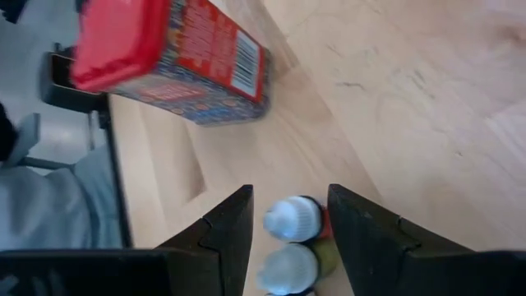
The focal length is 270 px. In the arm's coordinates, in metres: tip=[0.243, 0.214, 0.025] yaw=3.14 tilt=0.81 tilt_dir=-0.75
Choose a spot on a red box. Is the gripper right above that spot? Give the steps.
Red box: pixel (164, 57)
Spot straight below the gripper: (309, 194)
Offset right in the image ~ -0.029 m
Offset up in the image ~ 0.052 m
Image right, in the arm's axes = (cos(yaw), sin(yaw)) = (cos(3.14), sin(3.14)) = (-1.000, 0.002)
Image up, in the arm's axes = (-sin(yaw), cos(yaw)) = (-0.002, -1.000)
Move = offset right * image right + offset up * image up = -0.029 * (-1.000, 0.002) + 0.052 * (-0.002, -1.000) = (0.029, -0.052) m
New position = tip + move = (0.243, 0.214) + (0.029, -0.052) = (0.272, 0.162) m
Distance to move = sqrt(0.029**2 + (-0.052)**2) = 0.060 m
Lined up (within 0.02 m)? 0.060 >= 0.02, so no
